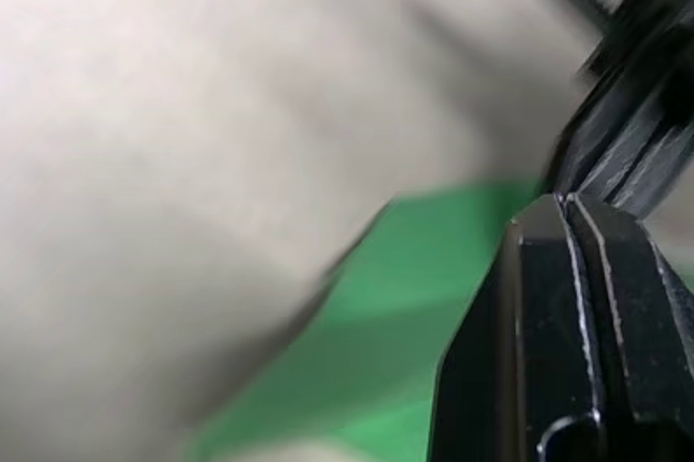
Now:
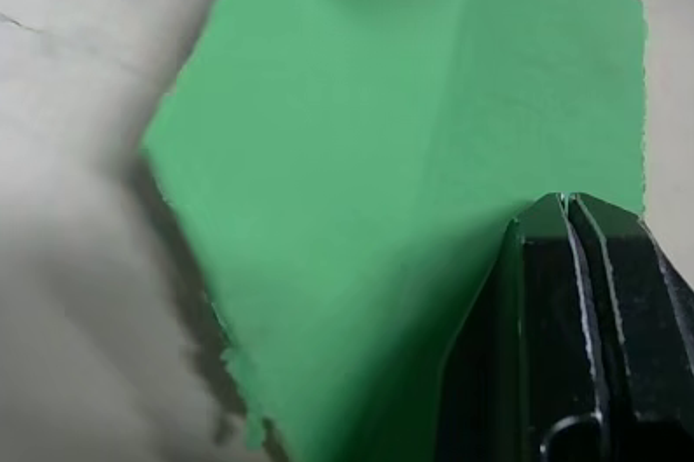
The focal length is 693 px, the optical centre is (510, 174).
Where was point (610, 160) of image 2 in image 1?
hidden
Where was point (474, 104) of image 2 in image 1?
hidden
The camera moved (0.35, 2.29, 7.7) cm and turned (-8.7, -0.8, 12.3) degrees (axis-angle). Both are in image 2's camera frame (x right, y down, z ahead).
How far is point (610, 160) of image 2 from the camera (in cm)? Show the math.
Same point in image 1: hidden, so can't triangulate
Depth by eye ≈ 11.1 cm
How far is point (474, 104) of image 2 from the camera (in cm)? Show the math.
Same point in image 1: hidden, so can't triangulate
Depth by eye ≈ 10.6 cm
